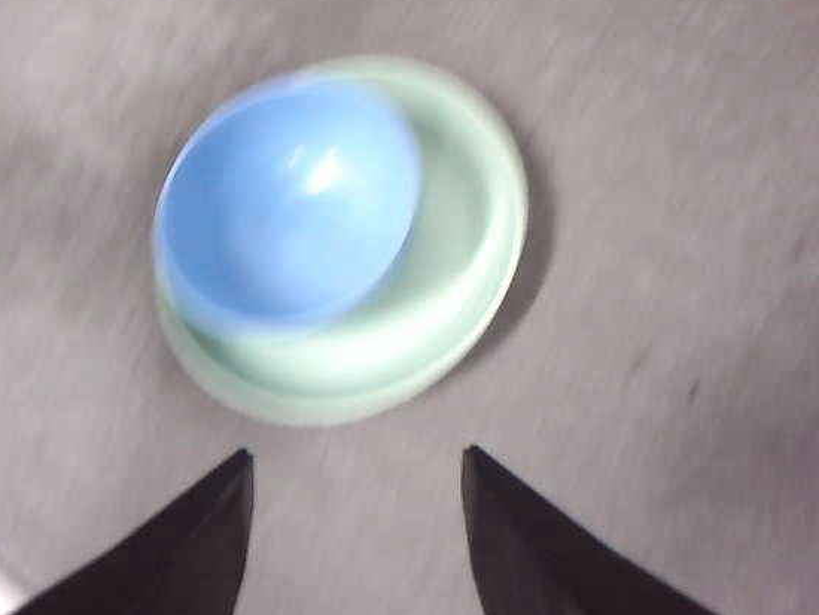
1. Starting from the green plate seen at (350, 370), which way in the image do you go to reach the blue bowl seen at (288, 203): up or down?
up
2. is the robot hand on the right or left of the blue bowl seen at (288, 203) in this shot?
right
